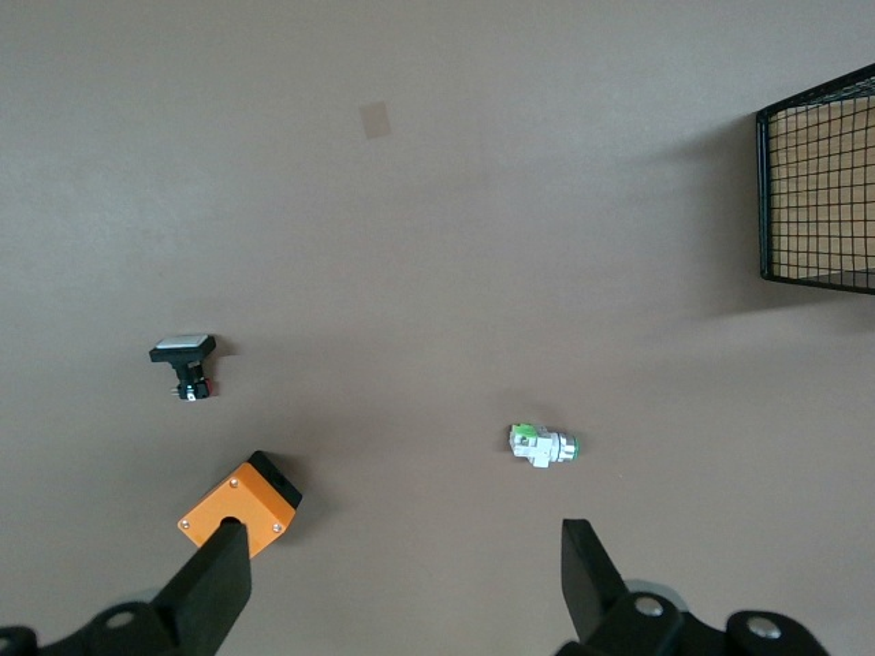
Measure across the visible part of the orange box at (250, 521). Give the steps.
Real size ≈ 7.2 cm
Endpoints: (217, 486), (270, 543)
Size in pixels = √((270 - 217)² + (543 - 486)²) = 78 px
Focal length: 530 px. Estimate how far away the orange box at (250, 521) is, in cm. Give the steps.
Depth = focal length · real size / size in pixels = 530 · 7.2 / 78 = 48.9 cm
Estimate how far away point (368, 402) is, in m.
0.530
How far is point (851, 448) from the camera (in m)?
0.541
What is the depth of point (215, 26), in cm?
46.0
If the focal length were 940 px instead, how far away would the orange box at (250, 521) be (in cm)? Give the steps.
Depth = focal length · real size / size in pixels = 940 · 7.2 / 78 = 86.8 cm
